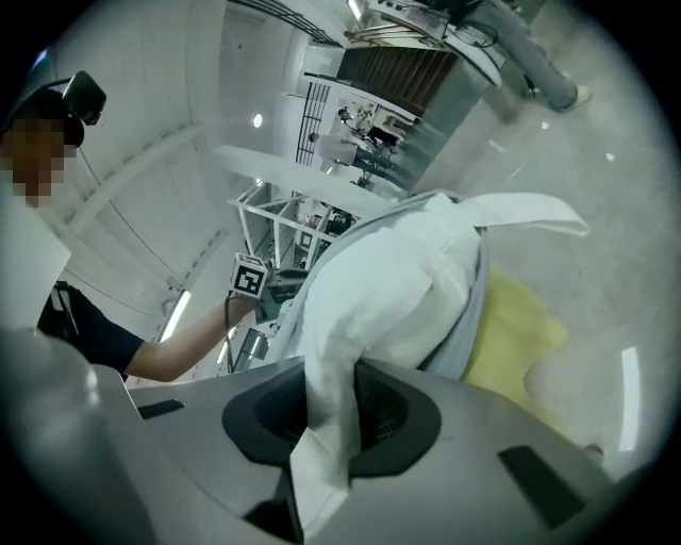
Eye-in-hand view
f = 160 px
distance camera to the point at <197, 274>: 2229 millimeters
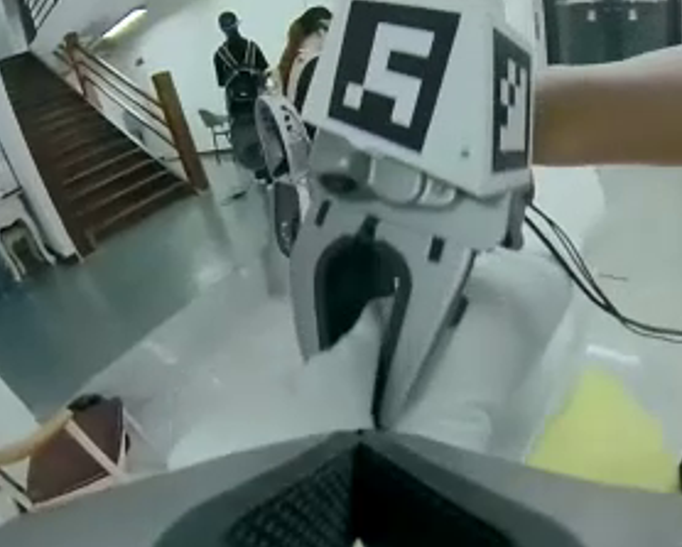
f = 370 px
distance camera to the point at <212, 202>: 3421 millimeters
